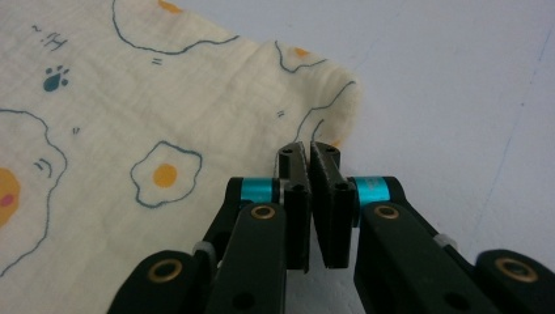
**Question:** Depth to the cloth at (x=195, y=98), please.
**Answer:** 12.9 centimetres.

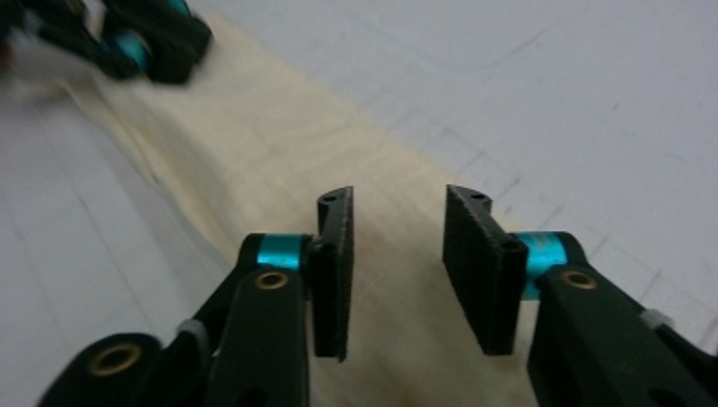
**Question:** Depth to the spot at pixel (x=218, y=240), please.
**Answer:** 13.5 centimetres.

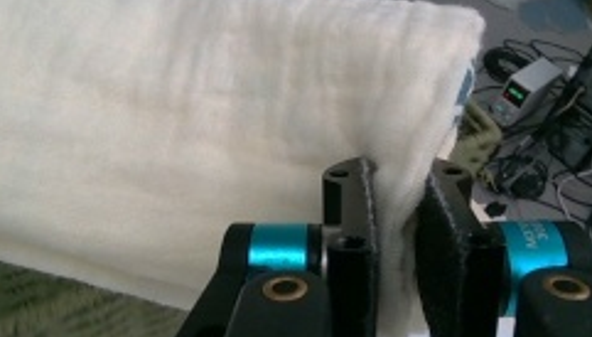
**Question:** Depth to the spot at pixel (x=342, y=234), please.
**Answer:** 8.1 centimetres.

